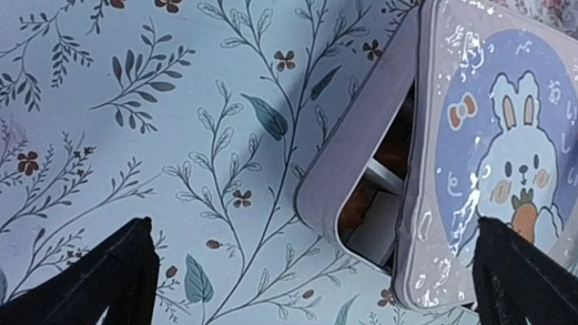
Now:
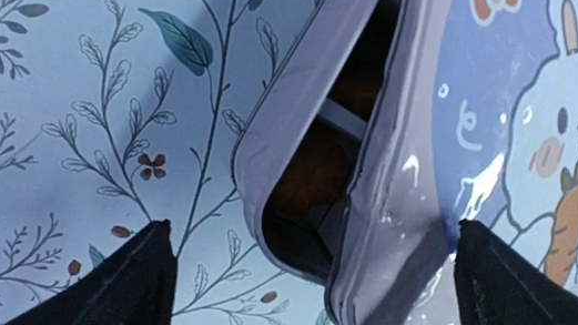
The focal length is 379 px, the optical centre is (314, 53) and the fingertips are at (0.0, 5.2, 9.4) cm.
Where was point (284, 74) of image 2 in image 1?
[332, 142]
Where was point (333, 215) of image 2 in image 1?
[358, 233]
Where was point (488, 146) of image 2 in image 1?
[465, 193]
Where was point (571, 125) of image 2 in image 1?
[515, 170]
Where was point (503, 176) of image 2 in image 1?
[476, 207]
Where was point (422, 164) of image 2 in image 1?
[433, 209]
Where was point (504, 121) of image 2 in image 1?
[472, 177]
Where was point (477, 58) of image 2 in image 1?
[456, 145]
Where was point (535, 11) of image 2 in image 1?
[485, 111]
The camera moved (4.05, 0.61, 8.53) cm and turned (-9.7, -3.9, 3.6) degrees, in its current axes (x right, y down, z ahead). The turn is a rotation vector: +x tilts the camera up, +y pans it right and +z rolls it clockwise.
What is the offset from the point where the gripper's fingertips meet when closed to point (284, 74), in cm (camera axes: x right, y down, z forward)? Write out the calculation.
Match in image 1: (332, 142)
Lens distortion: small
Without the rotation = (332, 142) rotated by (9.7, 3.9, -3.6) degrees = (361, 75)
Parallax in x = 361 − 284 = 77 px
Pixels from centre = 361 − 314 = 47 px
Depth = (focal length × move right − pixels from centre × move ahead) / parallax = (379 × 4.05 − 47 × 8.53) / 77 = (1534.95 − 400.91) / 77 = 1134.04 / 77 = 14.7 cm
Right of the camera = (x − centre x) × depth / focal length = (284 − 314) × 14.7 / 379 = -1.2 cm
Down from the camera = (y − centre y) × depth / focal length = (74 − 53) × 14.7 / 379 = 0.8 cm
Offset = (right, down, depth) − fingertips = (-1.2, 0.8, 14.7) − (0.0, 5.2, 9.4) = (-1.2, -4.4, 5.3) cm
Is that point where the fingertips would close? no
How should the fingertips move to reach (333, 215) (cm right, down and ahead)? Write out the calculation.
Match in image 1: (358, 233)
Lens distortion: too large to triangulate
Estimated depth ≈ 14.6 cm
Right of the camera ≈ 0.8 cm
Down from the camera ≈ 6.7 cm
Offset = (right, down, depth) − fingertips = (0.8, 6.7, 14.6) − (0.0, 5.2, 9.4) = (0.8, 1.5, 5.2) cm
Is that point where the fingertips would close? no
